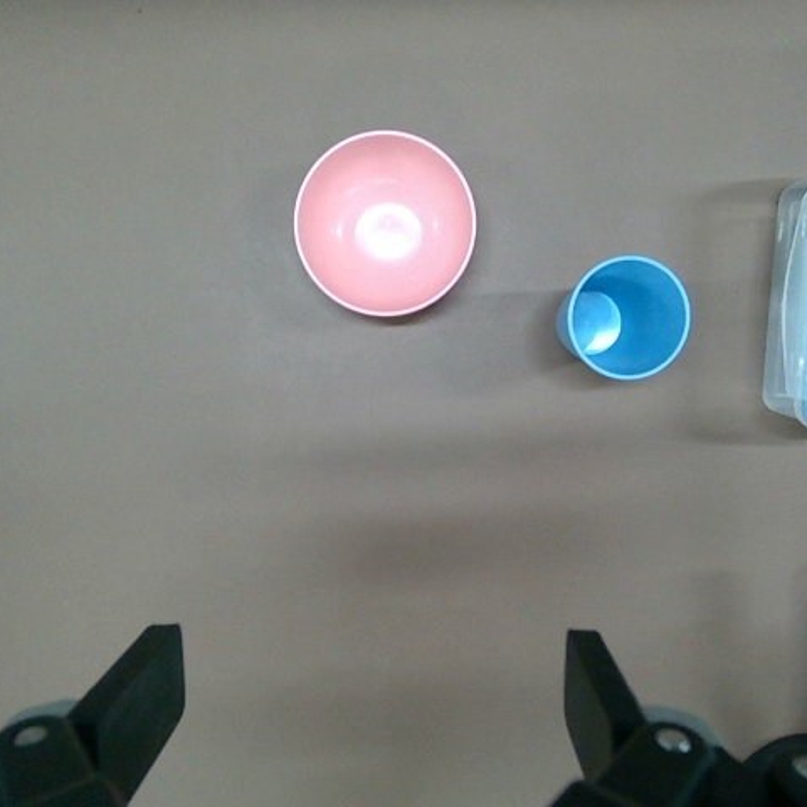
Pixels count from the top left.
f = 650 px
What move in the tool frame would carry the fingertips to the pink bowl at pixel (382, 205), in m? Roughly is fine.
left: 0.02 m; up: 0.18 m; forward: 0.38 m
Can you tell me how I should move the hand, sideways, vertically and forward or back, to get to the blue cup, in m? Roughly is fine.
right: 0.18 m; up: 0.09 m; forward: 0.37 m
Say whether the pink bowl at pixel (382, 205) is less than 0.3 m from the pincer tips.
no
